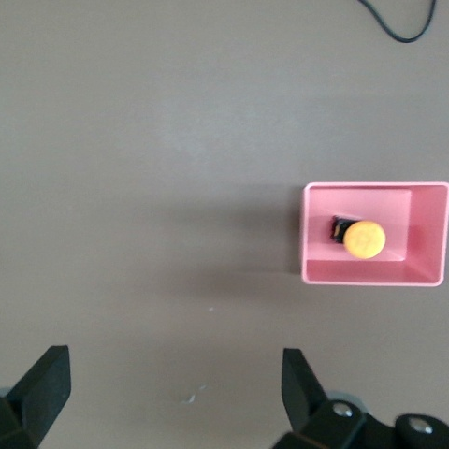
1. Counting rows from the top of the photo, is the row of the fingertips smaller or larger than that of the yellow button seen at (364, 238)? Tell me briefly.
The row number is larger for the fingertips.
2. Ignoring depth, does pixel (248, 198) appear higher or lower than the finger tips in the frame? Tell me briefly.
In the frame, pixel (248, 198) appears higher than the finger tips.
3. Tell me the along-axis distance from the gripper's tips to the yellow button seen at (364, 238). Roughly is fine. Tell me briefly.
197 millimetres ahead.
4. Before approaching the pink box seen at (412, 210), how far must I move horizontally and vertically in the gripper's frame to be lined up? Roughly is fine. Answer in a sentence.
The gripper should go 263 millimetres to the right and 46 millimetres up.
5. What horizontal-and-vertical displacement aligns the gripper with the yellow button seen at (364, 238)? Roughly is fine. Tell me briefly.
That's 172 millimetres to the right and 24 millimetres up.
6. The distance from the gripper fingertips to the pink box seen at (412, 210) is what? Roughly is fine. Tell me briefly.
Looks like 381 millimetres.
